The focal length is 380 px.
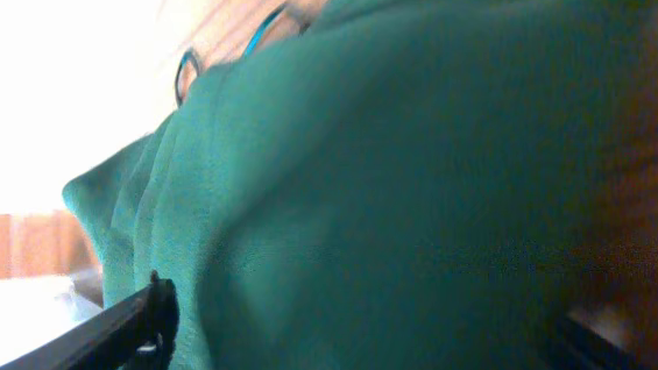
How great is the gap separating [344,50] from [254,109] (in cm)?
2.8

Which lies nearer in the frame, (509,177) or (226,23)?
(509,177)

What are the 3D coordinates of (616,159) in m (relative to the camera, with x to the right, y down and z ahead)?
(0.060, -0.005, 0.077)

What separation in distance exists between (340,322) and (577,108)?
6.5 cm

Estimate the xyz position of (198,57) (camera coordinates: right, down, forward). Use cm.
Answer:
(-7.4, -7.2, 21.2)

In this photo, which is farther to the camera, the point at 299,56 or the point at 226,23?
the point at 226,23

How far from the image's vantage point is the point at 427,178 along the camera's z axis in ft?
0.250

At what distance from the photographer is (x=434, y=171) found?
7.6 cm

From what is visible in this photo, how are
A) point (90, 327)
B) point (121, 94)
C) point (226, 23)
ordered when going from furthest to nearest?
point (121, 94)
point (226, 23)
point (90, 327)

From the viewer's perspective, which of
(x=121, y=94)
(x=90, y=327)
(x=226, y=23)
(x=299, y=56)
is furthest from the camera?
(x=121, y=94)

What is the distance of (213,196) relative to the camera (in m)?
0.098

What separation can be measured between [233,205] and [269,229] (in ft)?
0.040

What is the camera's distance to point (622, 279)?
78mm

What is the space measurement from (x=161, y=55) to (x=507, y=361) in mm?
259

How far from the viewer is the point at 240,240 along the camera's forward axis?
0.090m

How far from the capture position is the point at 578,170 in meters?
0.077

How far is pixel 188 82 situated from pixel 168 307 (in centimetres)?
16.4

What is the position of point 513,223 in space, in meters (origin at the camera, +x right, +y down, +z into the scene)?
(0.037, 0.008, 0.076)

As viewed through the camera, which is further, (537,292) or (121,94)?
(121,94)

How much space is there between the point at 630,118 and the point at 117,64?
353 mm

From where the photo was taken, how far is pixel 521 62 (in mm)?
76

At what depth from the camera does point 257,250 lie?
0.286ft

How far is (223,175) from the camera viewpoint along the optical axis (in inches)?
3.84
